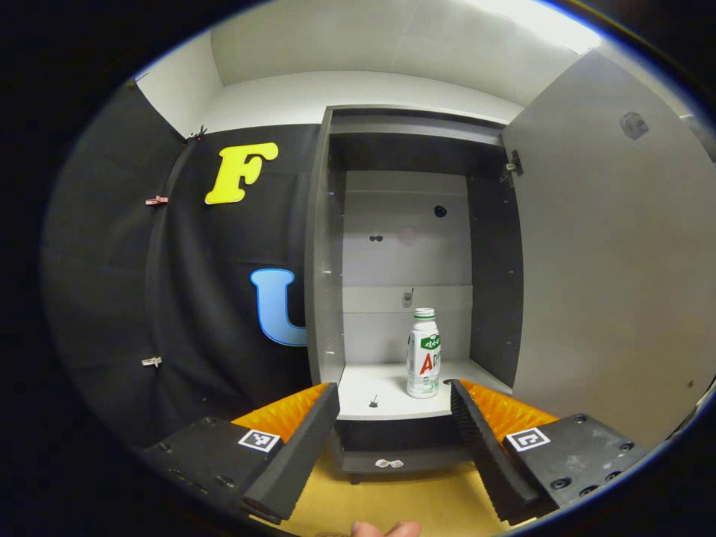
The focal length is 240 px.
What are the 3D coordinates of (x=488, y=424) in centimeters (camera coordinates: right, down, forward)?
(5.7, 8.3, 7.6)

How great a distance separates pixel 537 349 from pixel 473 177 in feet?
1.784

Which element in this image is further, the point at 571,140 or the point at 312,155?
the point at 312,155

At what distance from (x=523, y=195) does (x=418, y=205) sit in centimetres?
34.5

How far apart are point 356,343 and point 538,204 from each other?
575 millimetres

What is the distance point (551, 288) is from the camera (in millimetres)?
276

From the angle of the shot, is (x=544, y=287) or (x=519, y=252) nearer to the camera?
(x=544, y=287)

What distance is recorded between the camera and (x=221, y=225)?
0.800 metres

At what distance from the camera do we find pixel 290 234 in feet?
2.677

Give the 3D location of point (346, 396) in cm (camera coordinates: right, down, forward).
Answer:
(-3.3, 30.0, 43.2)

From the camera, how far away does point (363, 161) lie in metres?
0.586

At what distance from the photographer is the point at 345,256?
0.650 m

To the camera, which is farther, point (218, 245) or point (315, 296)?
point (218, 245)

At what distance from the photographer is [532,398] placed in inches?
10.45

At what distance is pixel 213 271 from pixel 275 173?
482mm

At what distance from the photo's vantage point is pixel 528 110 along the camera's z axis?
0.258m

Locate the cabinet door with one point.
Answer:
(619, 253)

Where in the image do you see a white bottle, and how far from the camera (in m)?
(423, 353), 0.411 m

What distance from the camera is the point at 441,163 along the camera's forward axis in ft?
1.870
